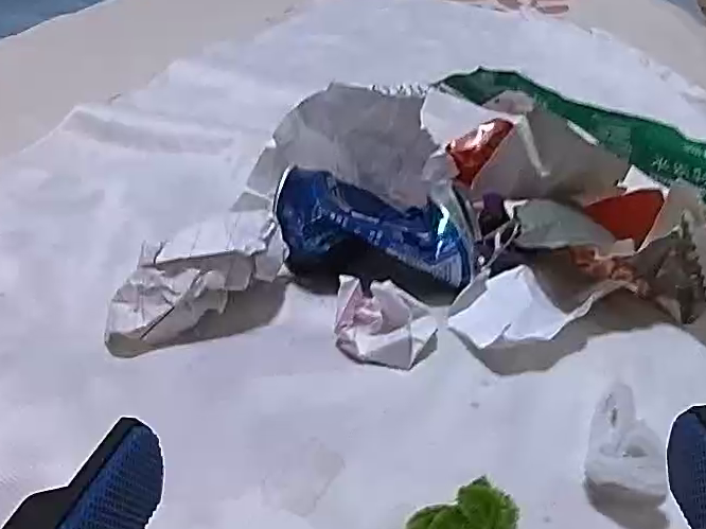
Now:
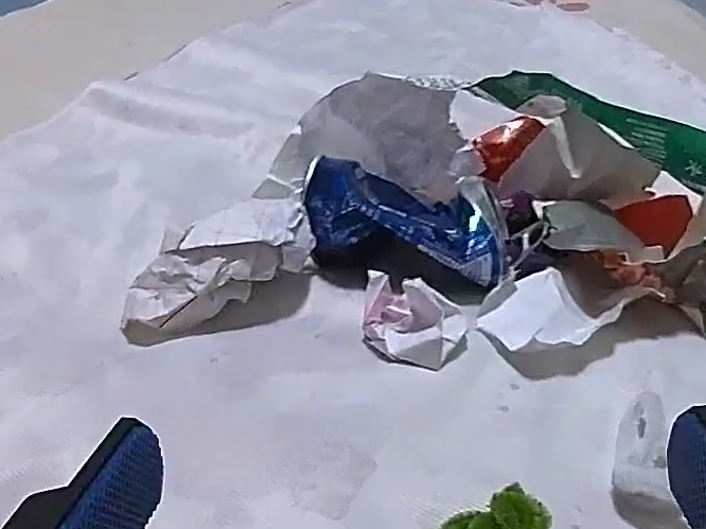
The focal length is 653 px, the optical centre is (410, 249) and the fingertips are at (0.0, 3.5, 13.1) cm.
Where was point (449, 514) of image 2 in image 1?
[417, 508]
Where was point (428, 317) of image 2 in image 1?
[397, 318]
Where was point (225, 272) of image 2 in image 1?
[200, 283]
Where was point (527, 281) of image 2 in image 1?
[498, 279]
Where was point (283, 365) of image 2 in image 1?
[260, 369]
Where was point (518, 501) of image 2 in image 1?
[485, 495]
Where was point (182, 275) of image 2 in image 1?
[159, 287]
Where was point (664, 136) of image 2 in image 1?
[629, 131]
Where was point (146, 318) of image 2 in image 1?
[127, 330]
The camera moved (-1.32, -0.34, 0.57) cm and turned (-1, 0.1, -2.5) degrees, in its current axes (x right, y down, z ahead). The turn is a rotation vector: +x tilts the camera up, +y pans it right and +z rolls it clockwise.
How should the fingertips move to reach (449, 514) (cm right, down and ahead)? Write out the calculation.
Same point in image 1: (417, 508)
Lens distortion: noticeable, but triangulation still works here
Corrected for the turn = (417, 508) rotated by (1, -0.1, 2.5) degrees = (405, 495)
Disparity in x = 405 - 449 = -44 px
Pixels from centre = 405 - 410 = -5 px
Depth = (focal length * move right - pixels from centre * move ahead) / disparity = (653 * (-1.32) - (-5) * 0.57) / (-44) = (-861.96 - (-2.85)) / (-44) = -859.11 / (-44) = 19.5 cm
Right of the camera ~ 1.2 cm
Down from the camera ~ 8.4 cm
From the fingertips = (right, down, depth) - fingertips = (1.2, 8.4, 19.5) - (0.0, 3.5, 13.1) = (1.2, 4.9, 6.4) cm
Would closing now pinch that exact spot? no
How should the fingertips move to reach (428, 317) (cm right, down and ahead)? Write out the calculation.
Same point in image 1: (397, 318)
Lens distortion: small
Corrected for the turn = (397, 318) rotated by (1, -0.1, 2.5) degrees = (393, 306)
Disparity in x = 393 - 428 = -35 px
Pixels from centre = 393 - 410 = -17 px
Depth = (focal length * move right - pixels from centre * move ahead) / disparity = (653 * (-1.32) - (-17) * 0.57) / (-35) = (-861.96 - (-9.69)) / (-35) = -852.27 / (-35) = 24.4 cm
Right of the camera = (x - centre x) * depth / focal length = (428 - 410) * 24.4 / 653 = 0.7 cm
Down from the camera = (y - centre y) * depth / focal length = (317 - 249) * 24.4 / 653 = 2.5 cm
From the fingertips = (right, down, depth) - fingertips = (0.7, 2.5, 24.4) - (0.0, 3.5, 13.1) = (0.7, -1.0, 11.3) cm
Would closing now pinch that exact spot? no
